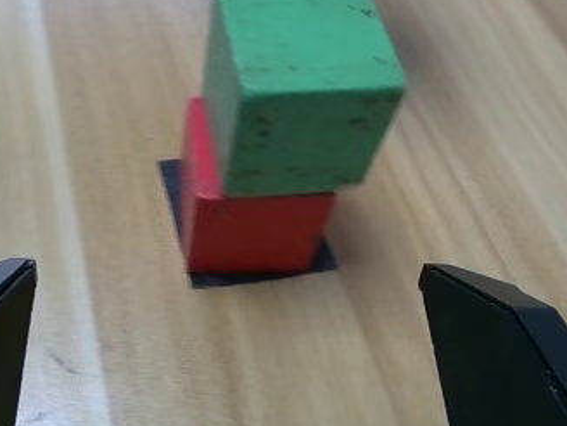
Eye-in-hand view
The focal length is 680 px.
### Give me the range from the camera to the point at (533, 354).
Around 9.8 cm.

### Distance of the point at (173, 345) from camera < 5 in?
No.

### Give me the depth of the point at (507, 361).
10.5 cm.

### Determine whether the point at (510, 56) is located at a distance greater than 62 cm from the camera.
No.

